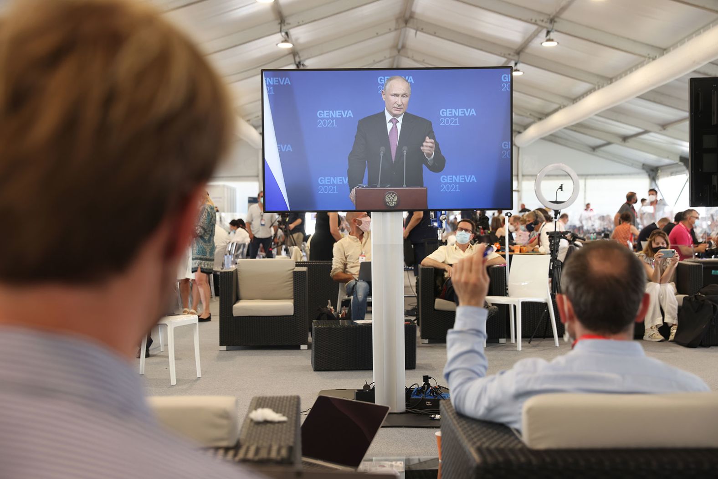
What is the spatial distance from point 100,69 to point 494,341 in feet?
20.6

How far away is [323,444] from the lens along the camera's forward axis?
7.62ft

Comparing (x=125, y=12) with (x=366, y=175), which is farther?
(x=366, y=175)

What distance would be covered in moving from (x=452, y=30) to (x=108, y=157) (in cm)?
1339

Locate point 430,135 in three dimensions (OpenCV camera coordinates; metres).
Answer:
(0.36, -0.51, 3.28)

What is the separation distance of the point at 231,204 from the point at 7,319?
1727 cm

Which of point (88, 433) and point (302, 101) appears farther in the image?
point (302, 101)

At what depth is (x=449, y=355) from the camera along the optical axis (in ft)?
5.91

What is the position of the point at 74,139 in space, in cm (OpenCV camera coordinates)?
(-14, -5, 31)

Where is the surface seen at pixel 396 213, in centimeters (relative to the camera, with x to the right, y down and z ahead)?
(20, -13, 346)

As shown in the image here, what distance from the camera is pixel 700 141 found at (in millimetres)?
4348

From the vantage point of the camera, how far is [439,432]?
2.85 m

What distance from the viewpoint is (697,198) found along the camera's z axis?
431 centimetres

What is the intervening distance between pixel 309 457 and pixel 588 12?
9.47 meters

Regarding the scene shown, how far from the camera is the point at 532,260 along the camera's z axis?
20.8 ft

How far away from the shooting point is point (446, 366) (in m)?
1.83

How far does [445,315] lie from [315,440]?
12.9 ft

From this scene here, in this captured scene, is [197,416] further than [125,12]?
Yes

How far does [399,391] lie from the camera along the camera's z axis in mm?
3574

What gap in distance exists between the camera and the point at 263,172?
328cm

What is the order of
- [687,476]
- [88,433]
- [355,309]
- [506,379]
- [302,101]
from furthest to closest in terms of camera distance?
1. [355,309]
2. [302,101]
3. [506,379]
4. [687,476]
5. [88,433]

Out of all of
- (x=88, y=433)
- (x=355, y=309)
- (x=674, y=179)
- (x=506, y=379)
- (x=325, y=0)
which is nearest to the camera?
(x=88, y=433)

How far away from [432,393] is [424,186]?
4.31 feet
